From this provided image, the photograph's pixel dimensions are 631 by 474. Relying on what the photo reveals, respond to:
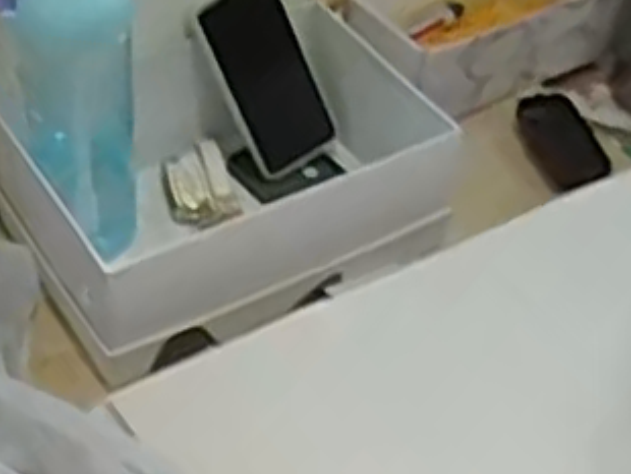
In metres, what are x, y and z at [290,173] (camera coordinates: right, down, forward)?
(-0.021, -0.052, 1.003)

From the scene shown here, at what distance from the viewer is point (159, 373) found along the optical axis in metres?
0.88

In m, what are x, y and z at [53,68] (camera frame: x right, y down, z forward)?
(-0.183, -0.118, 0.836)

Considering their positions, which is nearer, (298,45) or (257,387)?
(257,387)

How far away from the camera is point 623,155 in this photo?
1061 mm

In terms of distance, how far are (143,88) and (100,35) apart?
0.16 m

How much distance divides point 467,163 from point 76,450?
47.5 cm

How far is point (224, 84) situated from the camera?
3.158 ft

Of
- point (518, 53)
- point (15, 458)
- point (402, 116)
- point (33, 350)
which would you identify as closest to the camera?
point (15, 458)

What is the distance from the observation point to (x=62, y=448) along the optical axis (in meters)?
0.67

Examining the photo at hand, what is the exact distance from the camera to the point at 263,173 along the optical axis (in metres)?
1.00

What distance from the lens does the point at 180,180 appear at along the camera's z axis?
0.99 metres

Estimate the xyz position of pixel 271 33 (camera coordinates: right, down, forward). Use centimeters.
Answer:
(-3.5, -16.4, 97.1)

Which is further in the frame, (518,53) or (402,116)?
(518,53)

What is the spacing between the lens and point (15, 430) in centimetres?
67.2

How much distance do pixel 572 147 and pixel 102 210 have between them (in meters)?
0.42

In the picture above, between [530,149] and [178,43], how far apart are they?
0.34m

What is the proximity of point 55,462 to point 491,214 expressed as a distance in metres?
0.49

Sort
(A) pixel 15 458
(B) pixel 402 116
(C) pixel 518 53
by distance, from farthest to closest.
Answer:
1. (C) pixel 518 53
2. (B) pixel 402 116
3. (A) pixel 15 458

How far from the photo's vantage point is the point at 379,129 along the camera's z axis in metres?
0.98

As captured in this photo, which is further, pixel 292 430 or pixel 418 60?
pixel 418 60

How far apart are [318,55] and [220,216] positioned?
0.15 metres

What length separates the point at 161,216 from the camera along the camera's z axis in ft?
3.16
